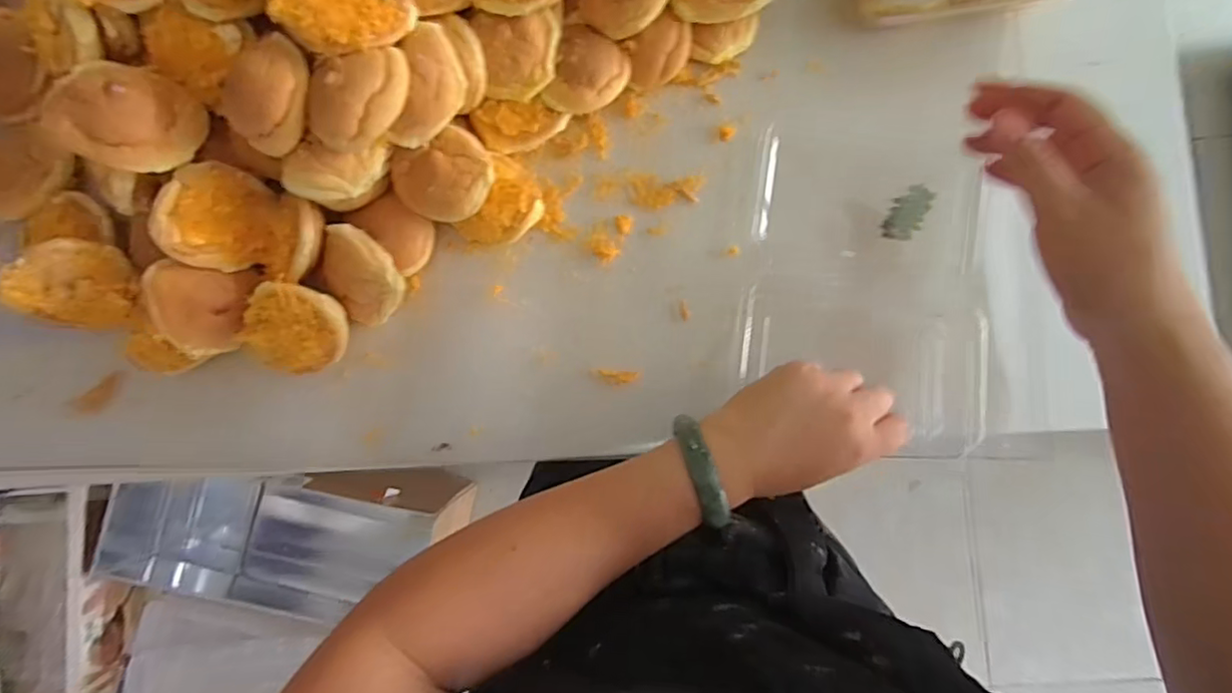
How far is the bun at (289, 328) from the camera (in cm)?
45.1
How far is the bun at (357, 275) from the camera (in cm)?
45.6
